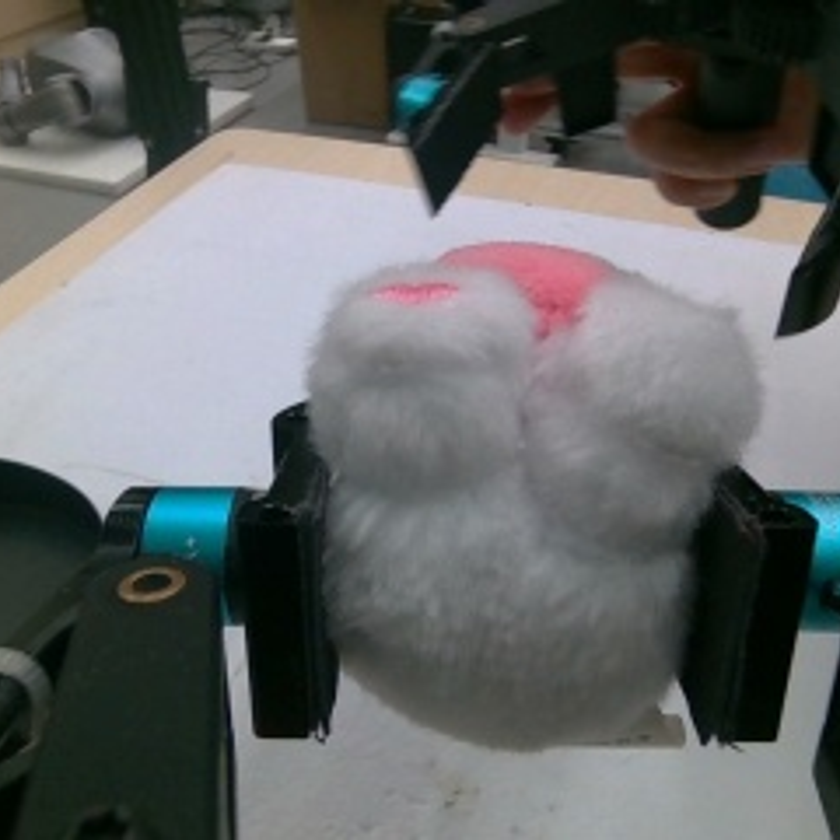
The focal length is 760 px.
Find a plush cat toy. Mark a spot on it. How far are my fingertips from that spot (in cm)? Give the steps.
Where the fingertips would meet: pixel (481, 469), depth ≈ 11.4 cm
Plush cat toy: pixel (537, 393), depth ≈ 8.1 cm
Forward = object depth − fingertip depth = 8.1 − 11.4 = -3.3 cm
Right of the fingertips ≈ 0.3 cm
Down from the fingertips ≈ -1.0 cm
Distance = √(forward² + right² + down²) = √((-3.3)² + 0.3² + (-1.0)²) = 3.5 cm
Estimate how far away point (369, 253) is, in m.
0.502
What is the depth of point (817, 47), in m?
0.179
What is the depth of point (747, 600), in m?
0.075
